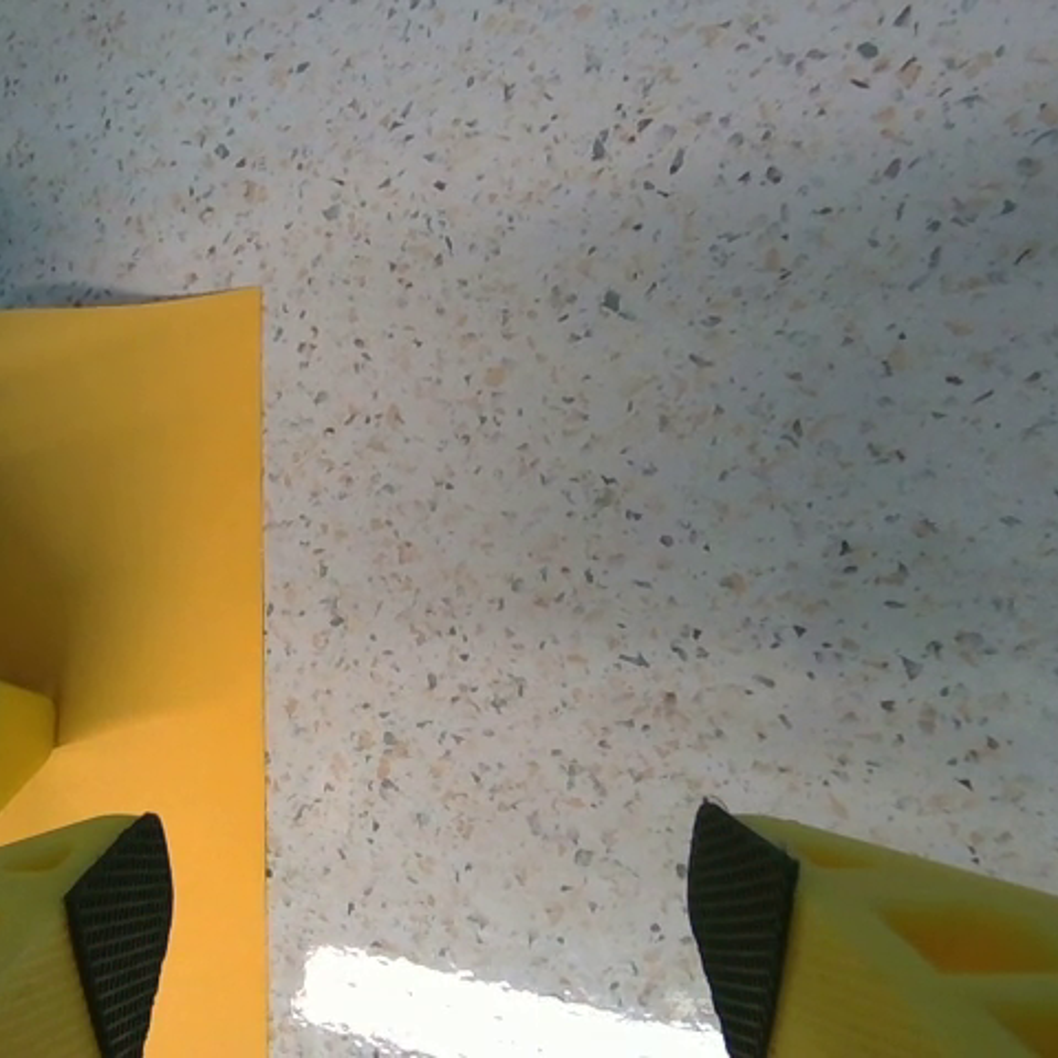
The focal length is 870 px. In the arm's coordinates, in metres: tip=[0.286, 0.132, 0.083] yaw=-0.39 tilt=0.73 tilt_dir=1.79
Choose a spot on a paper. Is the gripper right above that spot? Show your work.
Paper: at (128, 510)
Going straight down, the gripper lands at: (614, 765)
Gap right in the image ≈ -0.123 m
Gap up in the image ≈ 0.058 m
Image right, in the arm's axes = (cos(yaw), sin(yaw)) = (cos(-0.39), sin(-0.39)) = (0.925, -0.380)
Image up, in the arm's axes = (-sin(yaw), cos(yaw)) = (0.380, 0.925)
Move = gap right × image right + gap up × image up = -0.123 × (0.925, -0.380) + 0.058 × (0.380, 0.925) = (-0.092, 0.100) m
Target = tip + move = (0.286, 0.132) + (-0.092, 0.100) = (0.194, 0.232) m
Length of the move = √((-0.092)² + 0.100²) = 0.136 m
Lined up (within 0.02 m)? 0.136 ≥ 0.02, so no
